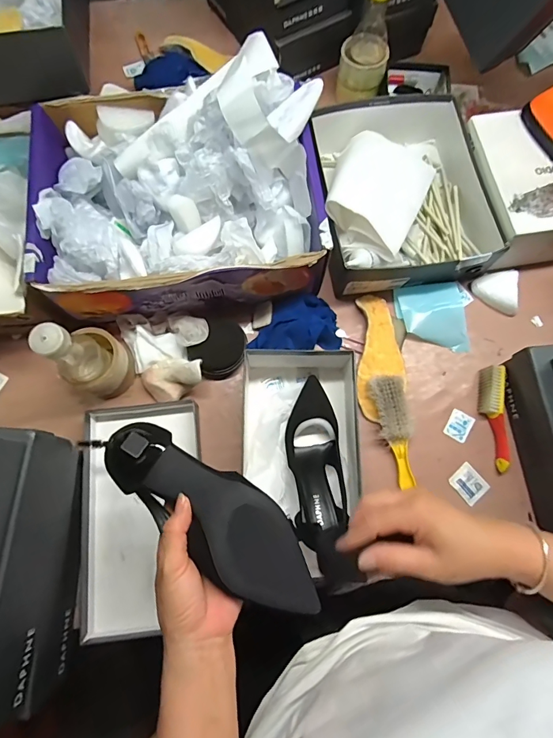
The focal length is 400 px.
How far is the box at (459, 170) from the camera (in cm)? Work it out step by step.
Edge pixels: (393, 97), (421, 284)
Physical size across the line of sight ≈ 31.3 cm
Size in pixels = √((421 − 393)² + (284 − 97)²) = 189 px
Depth = focal length × physical size ÷ size in pixels = 400 × 31.3 ÷ 189 = 66.2 cm
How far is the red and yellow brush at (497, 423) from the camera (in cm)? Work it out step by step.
Edge pixels: (492, 366), (498, 474)
Physical size across the line of sight ≈ 16.4 cm
Size in pixels = √((498 − 492)² + (474 − 366)²) = 108 px
Depth = focal length × physical size ÷ size in pixels = 400 × 16.4 ÷ 108 = 60.7 cm
